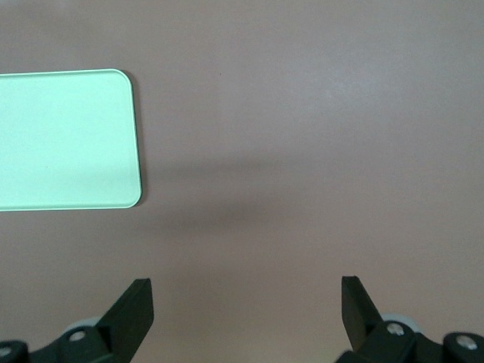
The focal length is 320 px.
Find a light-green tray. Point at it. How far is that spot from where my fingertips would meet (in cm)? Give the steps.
Where the fingertips would meet: pixel (247, 281), depth ≈ 16.4 cm
Light-green tray: pixel (69, 156), depth ≈ 62.6 cm
Forward = object depth − fingertip depth = 62.6 − 16.4 = 46.2 cm
Right of the fingertips ≈ -37.9 cm
Down from the fingertips ≈ -7.5 cm
Straight-line distance = √(forward² + right² + down²) = √(46.2² + (-37.9)² + (-7.5)²) = 60.2 cm
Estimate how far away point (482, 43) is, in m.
0.56
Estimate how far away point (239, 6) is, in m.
0.57
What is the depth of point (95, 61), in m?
0.60
